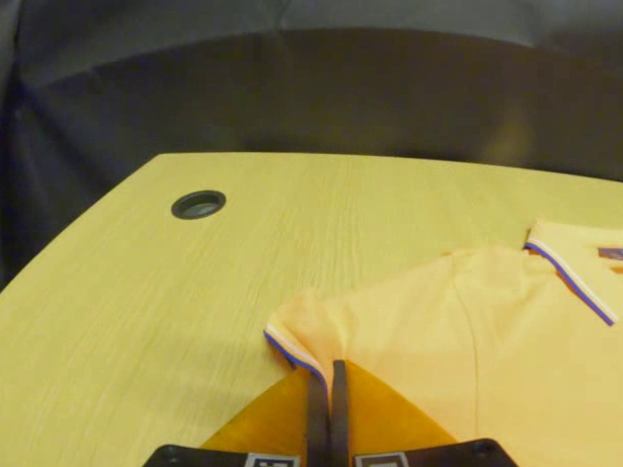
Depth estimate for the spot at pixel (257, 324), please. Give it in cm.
That's 18.8 centimetres.
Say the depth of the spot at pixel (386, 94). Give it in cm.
Approximately 34.9 centimetres.
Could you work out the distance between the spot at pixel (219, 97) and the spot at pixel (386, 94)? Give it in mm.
Just about 221 millimetres.
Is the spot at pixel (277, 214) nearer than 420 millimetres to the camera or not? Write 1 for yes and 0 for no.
1
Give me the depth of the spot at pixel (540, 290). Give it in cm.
Looks like 18.6 centimetres.
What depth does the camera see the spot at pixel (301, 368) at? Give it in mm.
Close to 135 millimetres.
